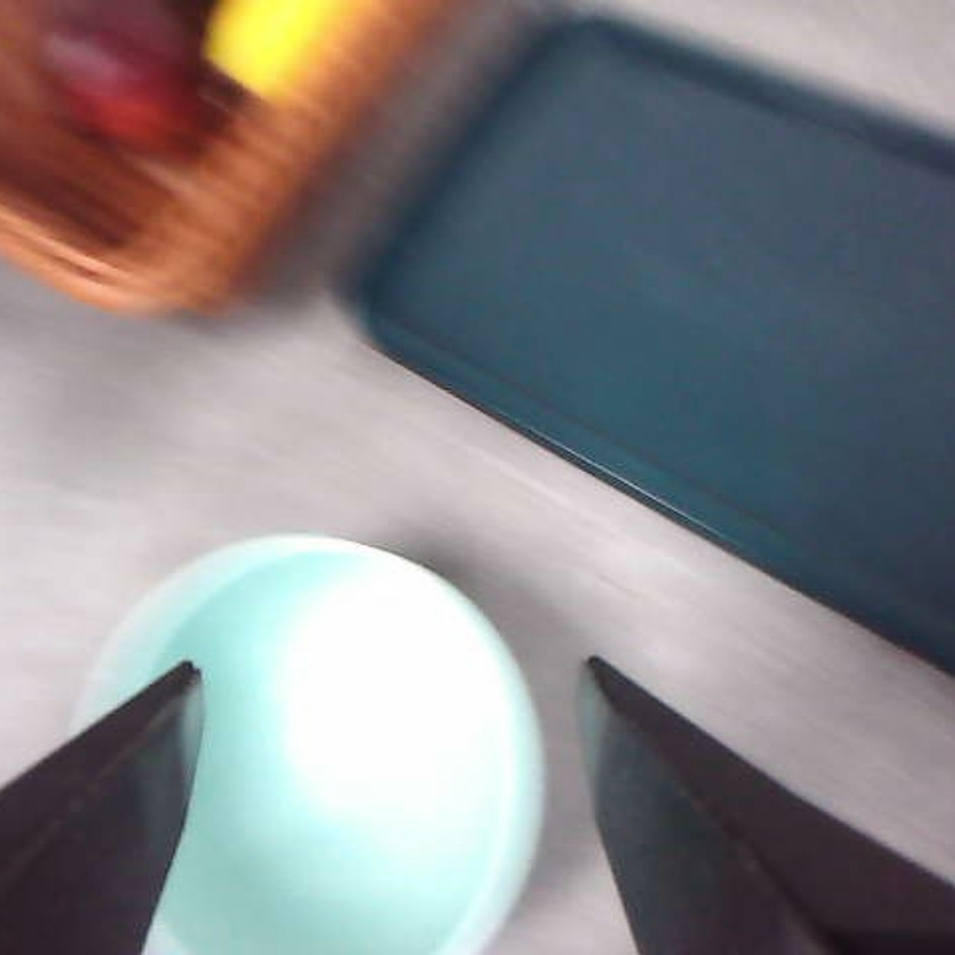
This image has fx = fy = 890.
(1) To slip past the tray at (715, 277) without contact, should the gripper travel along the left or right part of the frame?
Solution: Left.
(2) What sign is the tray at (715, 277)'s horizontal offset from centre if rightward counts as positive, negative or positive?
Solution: Positive.
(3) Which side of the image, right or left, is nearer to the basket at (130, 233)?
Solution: Left.
